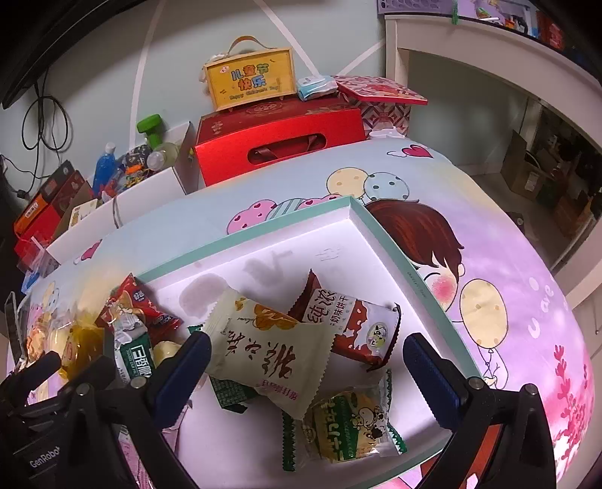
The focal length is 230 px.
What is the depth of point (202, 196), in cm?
31.5
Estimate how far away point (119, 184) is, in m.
0.422
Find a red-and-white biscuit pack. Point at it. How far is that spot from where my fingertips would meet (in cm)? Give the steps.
Where the fingertips would meet: at (306, 329), depth ≈ 12.9 cm
Red-and-white biscuit pack: at (367, 326), depth ≈ 14.8 cm
Ahead = object depth − fingertip depth = 14.8 − 12.9 = 1.9 cm
Right of the fingertips ≈ 4.1 cm
Down from the fingertips ≈ 0.5 cm
Straight-line distance = √(ahead² + right² + down²) = √(1.9² + 4.1² + 0.5²) = 4.5 cm
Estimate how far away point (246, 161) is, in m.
0.379
